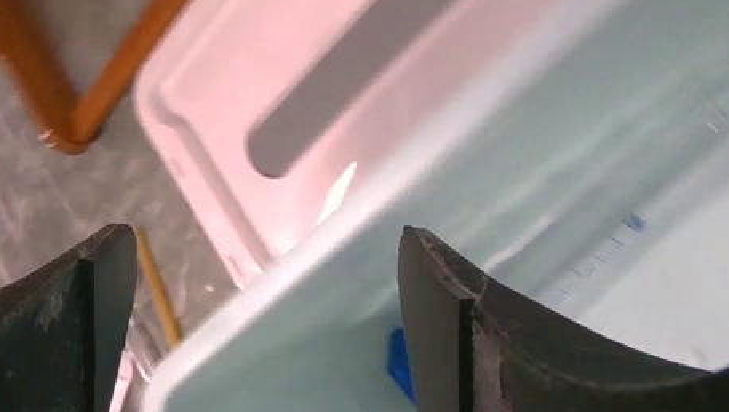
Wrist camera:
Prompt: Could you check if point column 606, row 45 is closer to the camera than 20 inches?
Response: yes

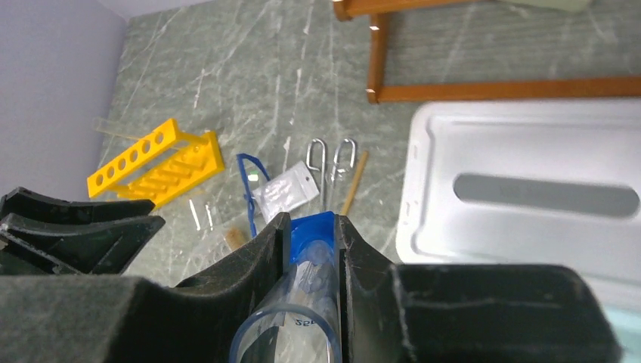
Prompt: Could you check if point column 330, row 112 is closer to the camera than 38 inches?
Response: yes

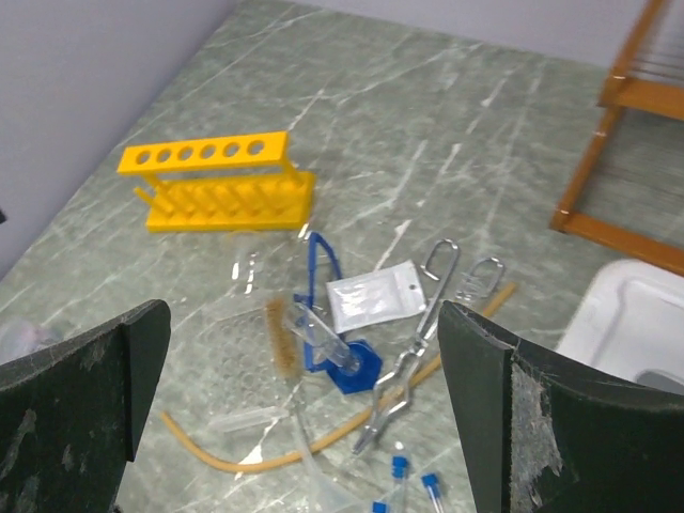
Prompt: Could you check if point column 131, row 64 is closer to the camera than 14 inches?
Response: no

